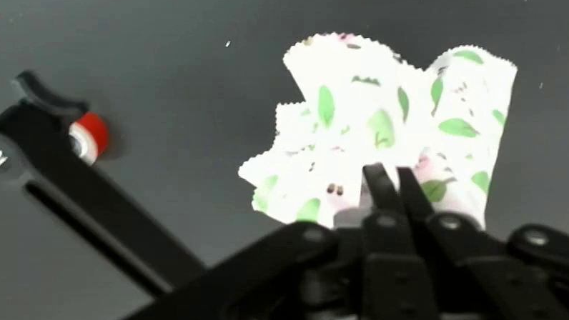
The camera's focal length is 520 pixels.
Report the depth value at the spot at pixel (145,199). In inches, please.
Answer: 21.1 in or so.
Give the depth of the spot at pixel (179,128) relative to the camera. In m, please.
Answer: Estimated at 0.477 m.
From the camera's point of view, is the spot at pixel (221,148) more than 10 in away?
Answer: yep
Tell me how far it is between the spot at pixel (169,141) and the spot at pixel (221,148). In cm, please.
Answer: approx 5.1 cm
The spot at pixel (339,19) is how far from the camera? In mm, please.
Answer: Roughly 393 mm.
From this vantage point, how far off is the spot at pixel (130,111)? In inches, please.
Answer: I'd say 18.8 in.
